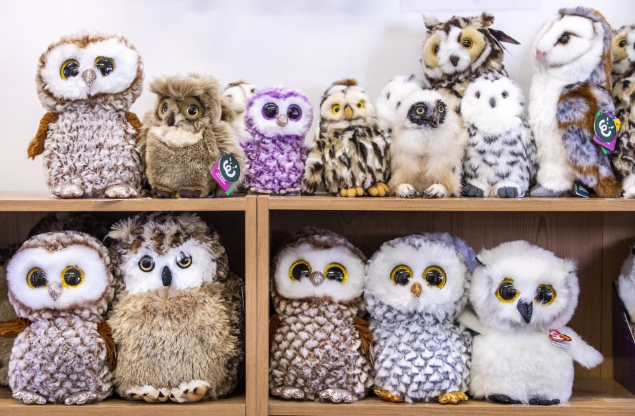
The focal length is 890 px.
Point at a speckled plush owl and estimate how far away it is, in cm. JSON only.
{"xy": [174, 311], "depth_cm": 128.3}
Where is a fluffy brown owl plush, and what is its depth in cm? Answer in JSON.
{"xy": [185, 136], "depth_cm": 129.6}
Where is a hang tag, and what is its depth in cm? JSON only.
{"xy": [225, 171], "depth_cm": 130.0}
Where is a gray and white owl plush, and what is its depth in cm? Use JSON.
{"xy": [419, 318], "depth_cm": 130.4}
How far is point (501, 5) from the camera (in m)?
1.477
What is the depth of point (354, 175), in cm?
131.5
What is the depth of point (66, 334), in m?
1.269
